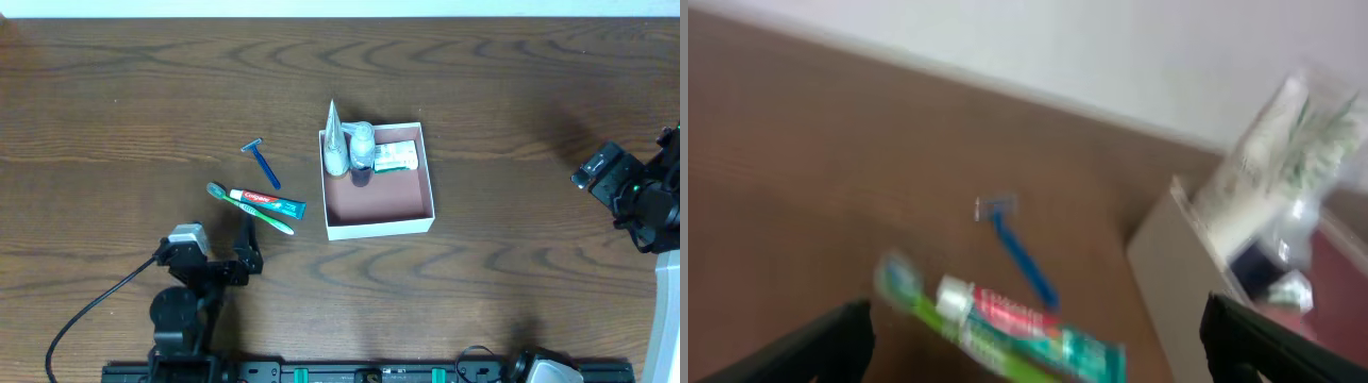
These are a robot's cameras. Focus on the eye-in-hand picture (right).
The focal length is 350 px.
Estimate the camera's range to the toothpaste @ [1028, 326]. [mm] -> 246 mm.
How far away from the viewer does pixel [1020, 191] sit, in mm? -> 385 mm.
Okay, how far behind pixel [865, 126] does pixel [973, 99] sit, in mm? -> 125 mm.
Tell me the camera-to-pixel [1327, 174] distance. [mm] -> 210 mm.
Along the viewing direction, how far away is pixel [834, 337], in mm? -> 78 mm.
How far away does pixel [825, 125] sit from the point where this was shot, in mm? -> 374 mm.
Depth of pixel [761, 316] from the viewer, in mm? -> 214 mm.
